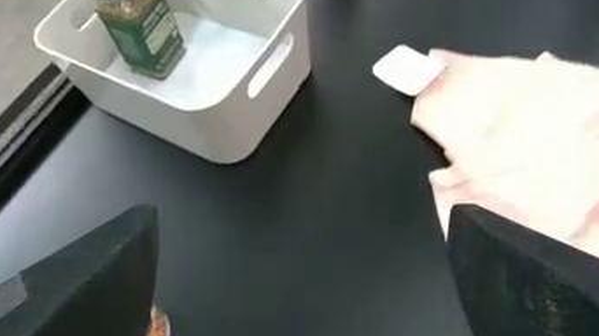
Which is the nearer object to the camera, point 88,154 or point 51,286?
point 51,286

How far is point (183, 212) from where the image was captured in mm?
417

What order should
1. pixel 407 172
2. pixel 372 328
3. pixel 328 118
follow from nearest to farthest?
pixel 372 328 → pixel 407 172 → pixel 328 118

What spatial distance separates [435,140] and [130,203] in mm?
230

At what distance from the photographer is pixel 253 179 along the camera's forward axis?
1.384ft

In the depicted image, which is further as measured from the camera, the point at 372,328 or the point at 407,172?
the point at 407,172

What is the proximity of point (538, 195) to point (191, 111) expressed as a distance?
0.220 meters

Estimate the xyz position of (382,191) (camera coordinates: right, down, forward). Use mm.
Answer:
(56, 16, 398)

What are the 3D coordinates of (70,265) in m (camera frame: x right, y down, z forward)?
(-0.032, 0.013, 0.077)

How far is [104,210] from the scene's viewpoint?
1.412 feet

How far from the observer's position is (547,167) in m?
0.368

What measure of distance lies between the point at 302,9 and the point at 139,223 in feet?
1.090

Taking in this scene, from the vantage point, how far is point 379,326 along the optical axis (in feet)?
1.154

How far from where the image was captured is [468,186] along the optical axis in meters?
0.378

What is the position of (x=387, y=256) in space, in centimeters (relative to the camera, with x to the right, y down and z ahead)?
(5.5, 5.6, 37.3)

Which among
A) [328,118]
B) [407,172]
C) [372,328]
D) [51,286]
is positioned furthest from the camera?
[328,118]

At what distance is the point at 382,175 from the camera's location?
0.405m

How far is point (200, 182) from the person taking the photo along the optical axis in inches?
16.86

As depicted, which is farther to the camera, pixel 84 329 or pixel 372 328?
pixel 372 328

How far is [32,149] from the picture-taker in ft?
1.532

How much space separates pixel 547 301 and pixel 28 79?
196.6cm

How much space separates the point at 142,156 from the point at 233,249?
0.118 metres

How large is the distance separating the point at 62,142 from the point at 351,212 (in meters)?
0.258
